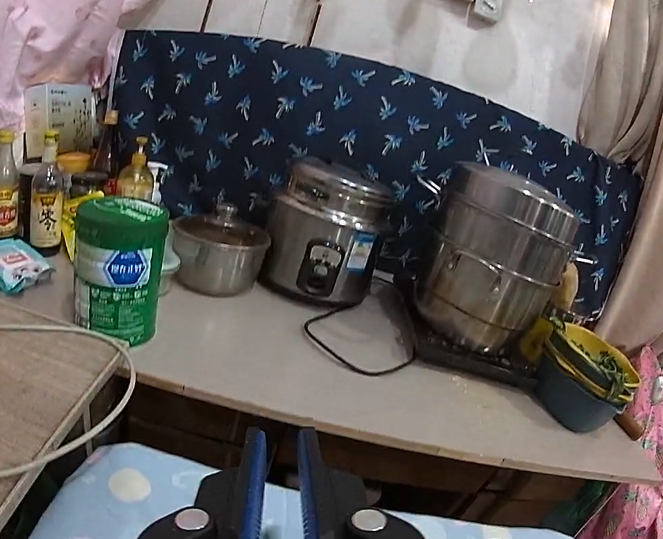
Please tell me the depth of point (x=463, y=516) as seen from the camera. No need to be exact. 78 centimeters.
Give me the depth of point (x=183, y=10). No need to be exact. 94 centimeters.
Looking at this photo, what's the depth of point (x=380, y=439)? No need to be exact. 53 centimeters.
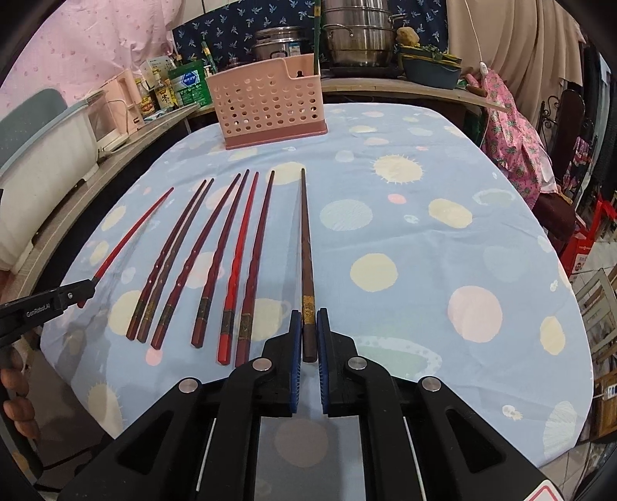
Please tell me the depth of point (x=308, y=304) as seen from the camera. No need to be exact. 13 centimeters.
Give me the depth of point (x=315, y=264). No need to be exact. 19 centimeters.
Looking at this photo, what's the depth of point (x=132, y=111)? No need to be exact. 54 centimeters.
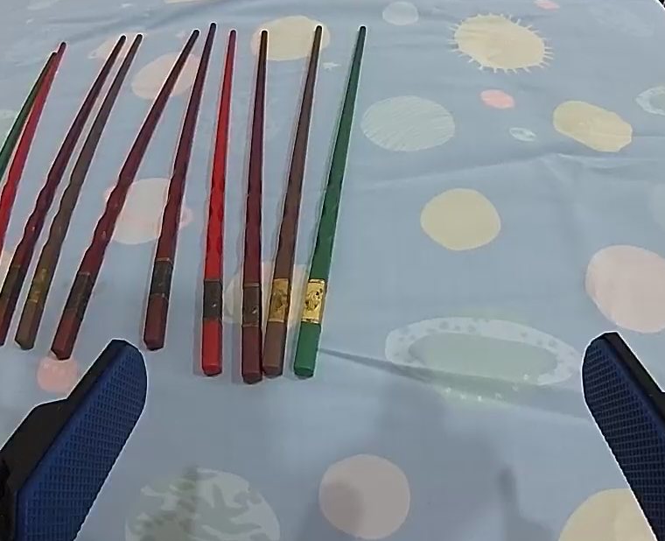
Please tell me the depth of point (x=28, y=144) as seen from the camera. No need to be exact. 28 centimeters.
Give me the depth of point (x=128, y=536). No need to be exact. 16 centimeters.
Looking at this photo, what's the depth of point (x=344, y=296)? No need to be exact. 22 centimeters.
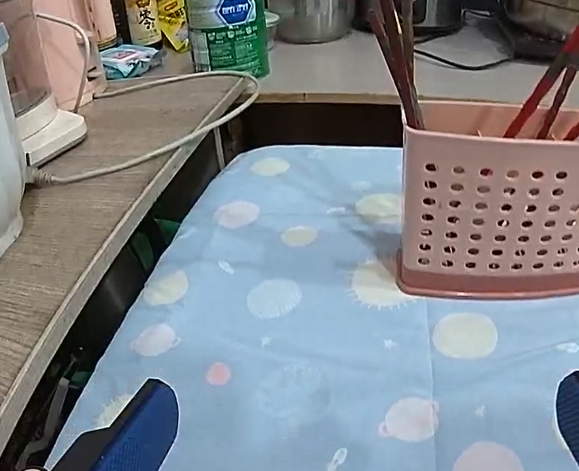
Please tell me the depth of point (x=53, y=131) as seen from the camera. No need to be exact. 52 centimeters.
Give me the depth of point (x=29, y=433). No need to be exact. 51 centimeters.
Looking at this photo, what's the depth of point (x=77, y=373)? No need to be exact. 51 centimeters.
